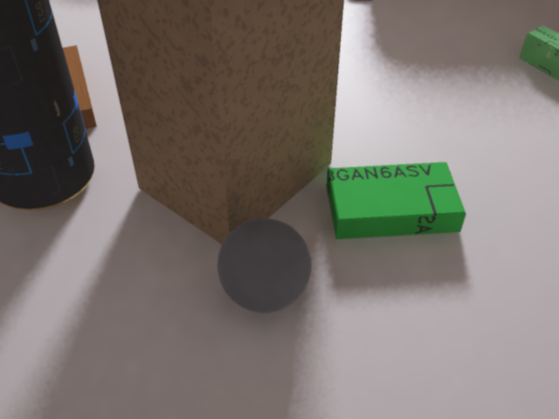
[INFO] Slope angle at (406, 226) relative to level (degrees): 90
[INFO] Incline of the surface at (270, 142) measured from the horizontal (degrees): 90
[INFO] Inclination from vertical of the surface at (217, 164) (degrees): 0
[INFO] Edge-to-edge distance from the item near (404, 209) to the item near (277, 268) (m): 0.026
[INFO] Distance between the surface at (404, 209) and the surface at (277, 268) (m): 0.080
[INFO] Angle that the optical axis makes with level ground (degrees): 47
